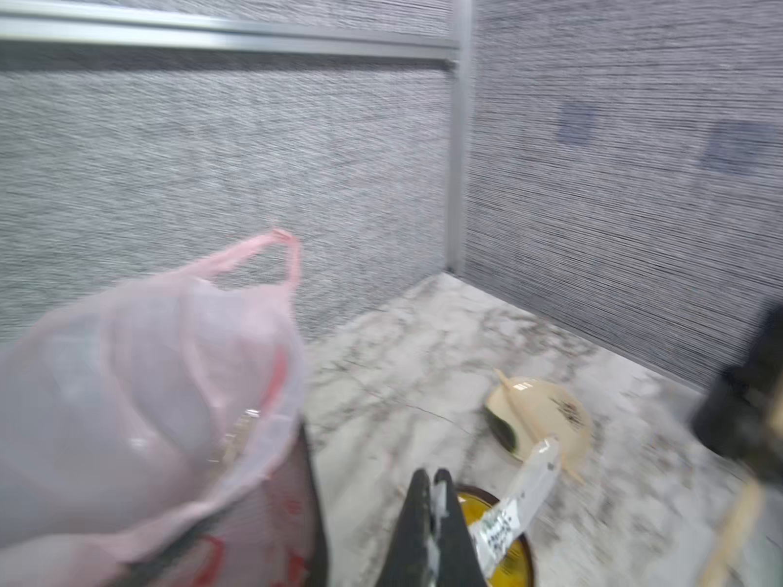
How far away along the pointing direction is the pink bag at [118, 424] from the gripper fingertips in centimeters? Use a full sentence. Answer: Only counting the approach direction, the pink bag at [118, 424] is forward of the fingertip plane by 11.4 centimeters.
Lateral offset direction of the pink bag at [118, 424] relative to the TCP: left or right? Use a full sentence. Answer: Horizontally, the pink bag at [118, 424] is offset from the gripper to the left.
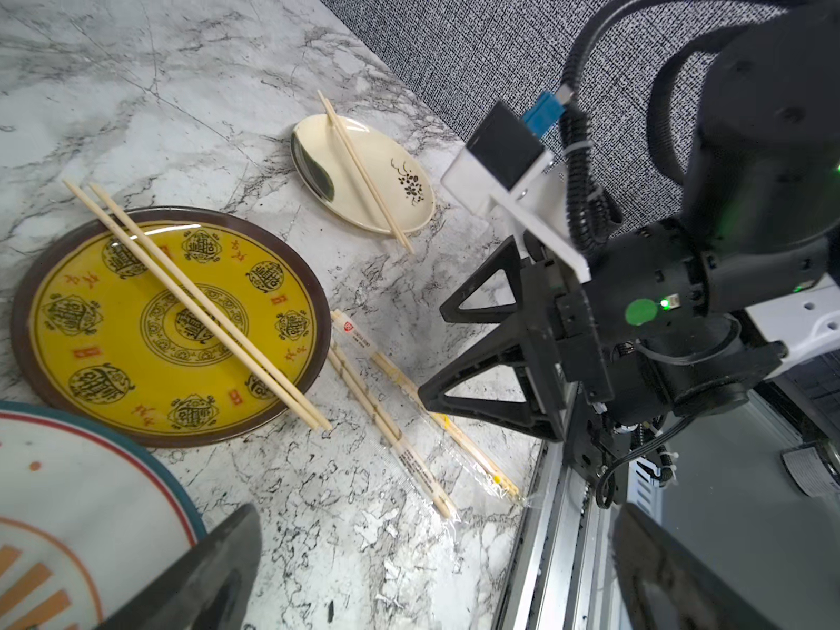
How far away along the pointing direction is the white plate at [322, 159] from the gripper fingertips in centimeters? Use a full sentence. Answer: Only counting the approach direction, the white plate at [322, 159] is forward of the fingertip plane by 30.7 centimeters.
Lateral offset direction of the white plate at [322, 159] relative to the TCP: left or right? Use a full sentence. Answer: Horizontally, the white plate at [322, 159] is offset from the gripper to the left.
